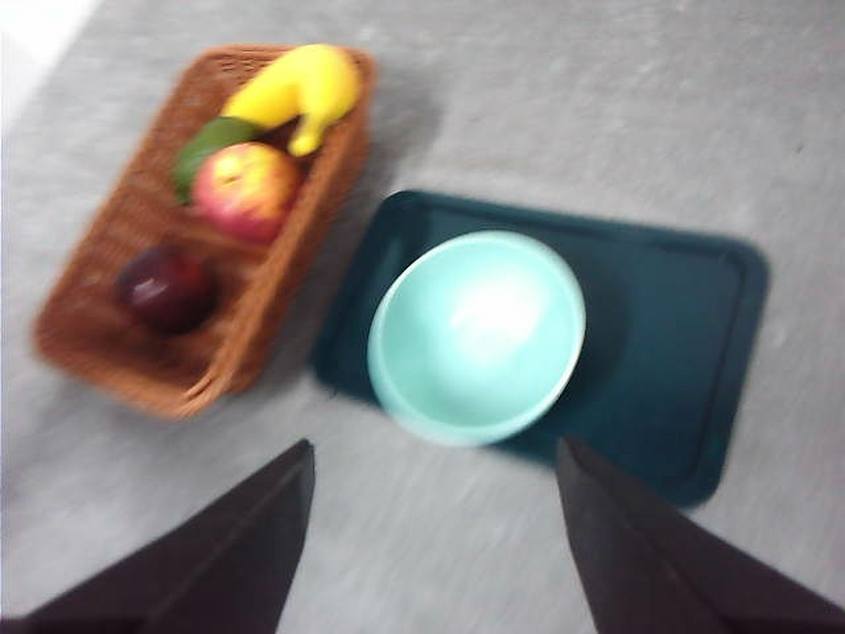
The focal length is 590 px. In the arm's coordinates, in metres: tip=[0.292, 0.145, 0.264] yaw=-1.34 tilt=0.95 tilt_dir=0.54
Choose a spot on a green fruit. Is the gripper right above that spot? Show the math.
Green fruit: pixel (209, 143)
Going straight down, the gripper lands at: (602, 577)
Gap right in the image ≈ -0.240 m
Gap up in the image ≈ 0.302 m
Image right, in the arm's axes = (cos(yaw), sin(yaw)) = (cos(-1.34), sin(-1.34)) = (0.229, -0.973)
Image up, in the arm's axes = (-sin(yaw), cos(yaw)) = (0.973, 0.229)
Move = gap right · image right + gap up · image up = -0.240 · (0.229, -0.973) + 0.302 · (0.973, 0.229) = (0.239, 0.303) m
New position = tip + move = (0.292, 0.145) + (0.239, 0.303) = (0.531, 0.448) m
Distance to move = √(0.239² + 0.303²) = 0.386 m
Lined up (within 0.02 m)? 0.386 ≥ 0.02, so no
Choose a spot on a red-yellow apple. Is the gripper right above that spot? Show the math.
Red-yellow apple: pixel (244, 189)
Going straight down, the gripper lands at: (602, 577)
Gap right in the image ≈ -0.199 m
Gap up in the image ≈ 0.246 m
Image right, in the arm's axes = (cos(yaw), sin(yaw)) = (cos(-1.34), sin(-1.34)) = (0.229, -0.973)
Image up, in the arm's axes = (-sin(yaw), cos(yaw)) = (0.973, 0.229)
Move = gap right · image right + gap up · image up = -0.199 · (0.229, -0.973) + 0.246 · (0.973, 0.229) = (0.194, 0.250) m
New position = tip + move = (0.292, 0.145) + (0.194, 0.250) = (0.486, 0.395) m
Distance to move = √(0.194² + 0.250²) = 0.316 m
Lined up (within 0.02 m)? 0.316 ≥ 0.02, so no
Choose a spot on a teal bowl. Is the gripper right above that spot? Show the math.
Teal bowl: pixel (477, 334)
Going straight down, the gripper lands at: (602, 577)
Gap right in the image ≈ -0.057 m
Gap up in the image ≈ 0.145 m
Image right, in the arm's axes = (cos(yaw), sin(yaw)) = (cos(-1.34), sin(-1.34)) = (0.229, -0.973)
Image up, in the arm's axes = (-sin(yaw), cos(yaw)) = (0.973, 0.229)
Move = gap right · image right + gap up · image up = -0.057 · (0.229, -0.973) + 0.145 · (0.973, 0.229) = (0.128, 0.089) m
New position = tip + move = (0.292, 0.145) + (0.128, 0.089) = (0.420, 0.234) m
Distance to move = √(0.128² + 0.089²) = 0.156 m
Lined up (within 0.02 m)? 0.156 ≥ 0.02, so no
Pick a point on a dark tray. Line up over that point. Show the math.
Dark tray: pixel (693, 357)
Going straight down, the gripper lands at: (602, 577)
Gap right in the image ≈ 0.067 m
Gap up in the image ≈ 0.114 m
Image right, in the arm's axes = (cos(yaw), sin(yaw)) = (cos(-1.34), sin(-1.34)) = (0.229, -0.973)
Image up, in the arm's axes = (-sin(yaw), cos(yaw)) = (0.973, 0.229)
Move = gap right · image right + gap up · image up = 0.067 · (0.229, -0.973) + 0.114 · (0.973, 0.229) = (0.126, -0.039) m
New position = tip + move = (0.292, 0.145) + (0.126, -0.039) = (0.418, 0.106) m
Distance to move = √(0.126² + (-0.039)²) = 0.132 m
Lined up already (within 0.02 m)? 0.132 ≥ 0.02, so no
